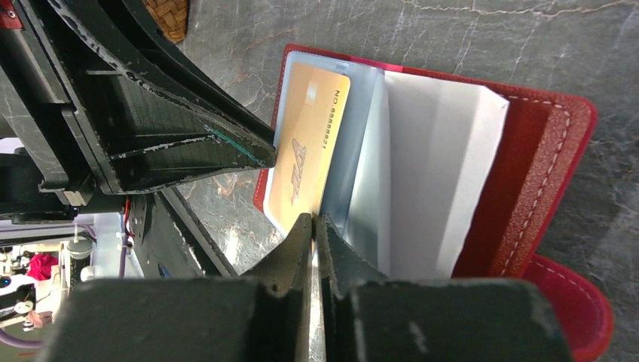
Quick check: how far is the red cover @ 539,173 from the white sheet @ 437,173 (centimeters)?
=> 3.1 cm
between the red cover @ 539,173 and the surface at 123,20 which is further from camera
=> The surface at 123,20
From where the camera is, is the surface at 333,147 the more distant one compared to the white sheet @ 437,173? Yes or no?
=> Yes
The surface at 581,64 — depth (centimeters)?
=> 9.2 cm
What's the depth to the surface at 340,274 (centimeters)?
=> 7.9 cm
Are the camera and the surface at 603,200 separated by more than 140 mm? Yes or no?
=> No
